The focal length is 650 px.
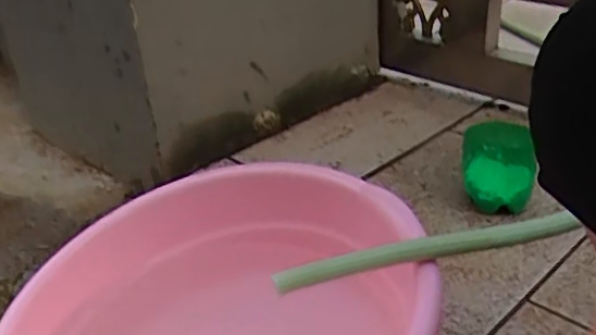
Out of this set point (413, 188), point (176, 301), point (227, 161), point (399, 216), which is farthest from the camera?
point (227, 161)

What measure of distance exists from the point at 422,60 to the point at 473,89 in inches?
5.73

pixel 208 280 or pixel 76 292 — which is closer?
pixel 76 292

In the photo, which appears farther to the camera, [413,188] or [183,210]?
[413,188]

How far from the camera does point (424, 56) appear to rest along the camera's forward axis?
1.296 meters

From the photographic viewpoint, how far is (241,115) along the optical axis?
110.7cm

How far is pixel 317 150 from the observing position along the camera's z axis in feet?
3.549

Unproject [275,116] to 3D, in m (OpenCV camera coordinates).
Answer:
(-0.040, -0.090, 1.160)

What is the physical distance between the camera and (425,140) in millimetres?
1108

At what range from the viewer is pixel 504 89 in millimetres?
1179

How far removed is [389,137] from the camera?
1.103 m

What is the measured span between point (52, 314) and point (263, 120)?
1.804 feet

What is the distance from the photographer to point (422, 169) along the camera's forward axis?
40.01 inches

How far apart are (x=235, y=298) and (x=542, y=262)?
37.9 centimetres

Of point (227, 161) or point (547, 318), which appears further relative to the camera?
point (227, 161)

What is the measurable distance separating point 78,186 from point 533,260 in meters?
0.806

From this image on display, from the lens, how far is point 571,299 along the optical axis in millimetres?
719

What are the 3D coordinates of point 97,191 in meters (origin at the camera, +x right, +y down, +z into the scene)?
(-0.355, 0.043, 1.158)

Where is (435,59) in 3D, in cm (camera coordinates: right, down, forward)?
(26.9, -21.2, 126.8)

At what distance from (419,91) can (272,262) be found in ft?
2.018

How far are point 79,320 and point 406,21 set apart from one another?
83.3 cm

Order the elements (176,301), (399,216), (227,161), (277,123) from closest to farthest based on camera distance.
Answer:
(399,216) < (176,301) < (227,161) < (277,123)

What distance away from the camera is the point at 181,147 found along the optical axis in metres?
1.035
